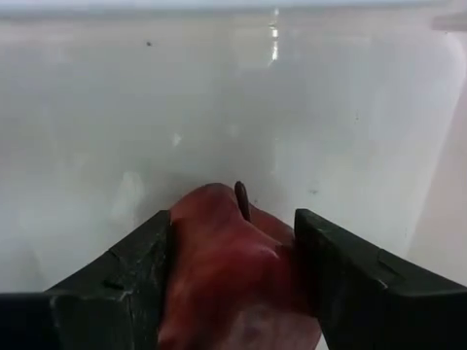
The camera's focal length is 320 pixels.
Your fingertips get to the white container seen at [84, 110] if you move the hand 5.6 cm left, 3.7 cm up and 1.8 cm forward.
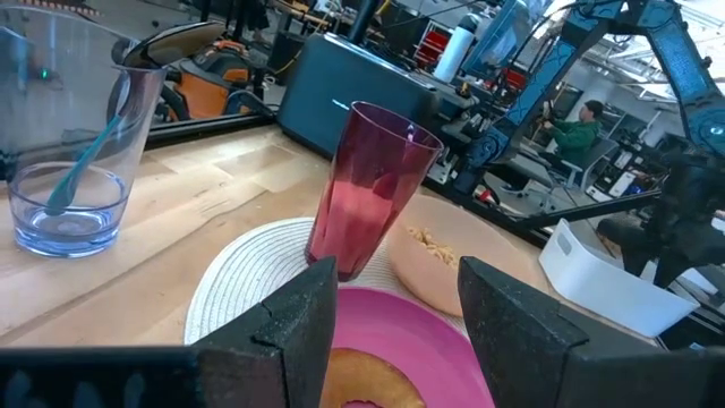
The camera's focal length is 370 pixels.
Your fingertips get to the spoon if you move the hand 12.1 cm left, 7.1 cm up and 12.7 cm forward.
